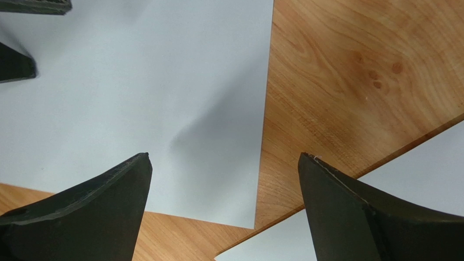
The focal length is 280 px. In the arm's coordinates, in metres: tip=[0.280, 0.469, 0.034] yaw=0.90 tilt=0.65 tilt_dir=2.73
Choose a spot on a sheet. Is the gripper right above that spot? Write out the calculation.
Sheet: at (149, 85)
Where the gripper would land: (229, 149)
Offset right in the image ≈ -0.048 m
Offset up in the image ≈ 0.037 m
Image right, in the arm's axes = (cos(yaw), sin(yaw)) = (cos(0.90), sin(0.90)) = (0.622, 0.783)
Image up, in the arm's axes = (-sin(yaw), cos(yaw)) = (-0.783, 0.622)
Move = offset right × image right + offset up × image up = -0.048 × (0.622, 0.783) + 0.037 × (-0.783, 0.622) = (-0.059, -0.015) m
Target = tip + move = (0.280, 0.469) + (-0.059, -0.015) = (0.221, 0.454) m
Distance to move = √((-0.059)² + (-0.015)²) = 0.061 m
Lined up (within 0.02 m)? 0.061 ≥ 0.02, so no
